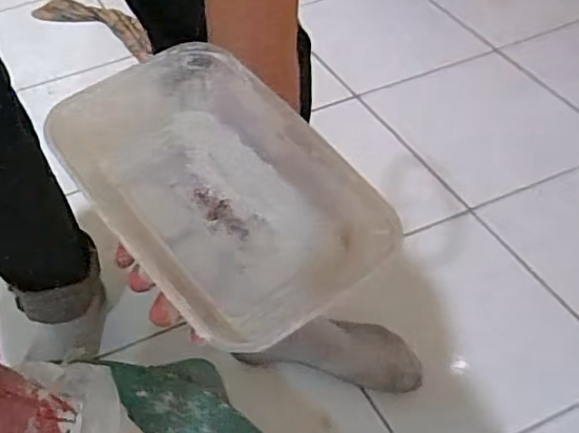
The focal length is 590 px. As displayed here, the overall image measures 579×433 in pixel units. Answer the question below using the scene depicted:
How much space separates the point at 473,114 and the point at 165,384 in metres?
1.11

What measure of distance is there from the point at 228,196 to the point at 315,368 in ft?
1.41

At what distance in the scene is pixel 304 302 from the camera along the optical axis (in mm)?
301

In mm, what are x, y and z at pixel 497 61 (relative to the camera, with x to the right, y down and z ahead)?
(419, -314, 1382)

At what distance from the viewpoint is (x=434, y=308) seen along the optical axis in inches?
29.93

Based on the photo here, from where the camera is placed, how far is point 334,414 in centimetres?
69.0

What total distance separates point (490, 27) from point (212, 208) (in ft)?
4.38

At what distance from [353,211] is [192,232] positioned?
88mm

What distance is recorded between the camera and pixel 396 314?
2.469 feet

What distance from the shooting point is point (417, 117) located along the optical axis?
4.758 ft

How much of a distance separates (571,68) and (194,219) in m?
1.27

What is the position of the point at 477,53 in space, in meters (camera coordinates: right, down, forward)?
(0.392, -0.344, 1.429)

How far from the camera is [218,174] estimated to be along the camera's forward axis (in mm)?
353

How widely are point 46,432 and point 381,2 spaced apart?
1.50 metres

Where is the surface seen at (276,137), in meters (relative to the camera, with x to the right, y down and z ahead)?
(-0.009, -0.043, 0.337)

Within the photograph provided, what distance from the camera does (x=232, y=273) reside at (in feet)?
1.03

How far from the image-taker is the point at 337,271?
0.31m

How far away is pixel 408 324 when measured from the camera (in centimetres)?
74.5
